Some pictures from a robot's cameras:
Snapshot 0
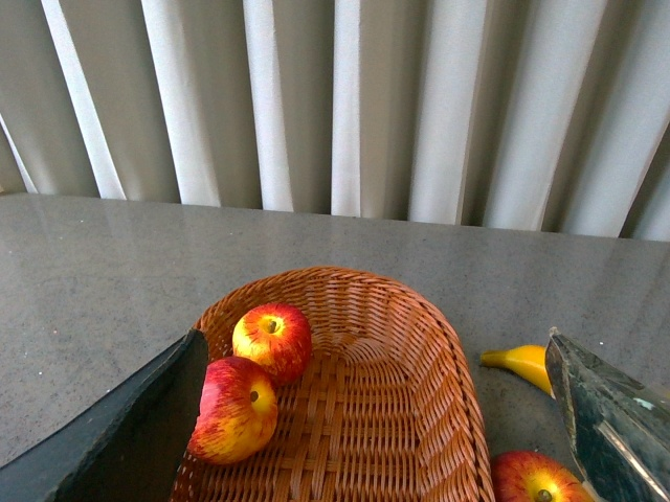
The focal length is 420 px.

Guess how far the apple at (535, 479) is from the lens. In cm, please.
26.0 centimeters.
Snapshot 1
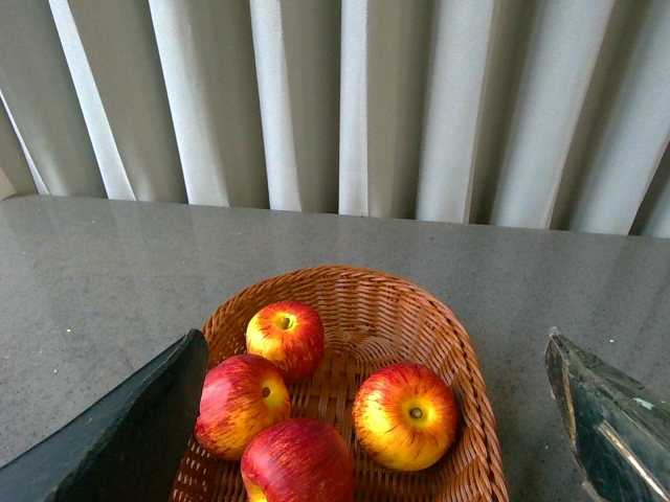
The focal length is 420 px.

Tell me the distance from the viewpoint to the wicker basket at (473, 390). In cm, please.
30.0 centimeters.
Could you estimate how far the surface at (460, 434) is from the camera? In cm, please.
28.9 centimeters.
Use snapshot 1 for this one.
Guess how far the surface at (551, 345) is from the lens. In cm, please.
9.8 centimeters.
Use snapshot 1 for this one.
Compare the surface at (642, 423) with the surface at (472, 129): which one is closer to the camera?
The surface at (642, 423).
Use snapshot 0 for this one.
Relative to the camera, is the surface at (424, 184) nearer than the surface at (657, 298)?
No.
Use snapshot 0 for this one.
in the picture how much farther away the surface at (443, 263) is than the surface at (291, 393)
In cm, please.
21.8 centimeters.
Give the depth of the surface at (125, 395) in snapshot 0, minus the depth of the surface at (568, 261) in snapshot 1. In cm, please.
-50.7 centimeters.
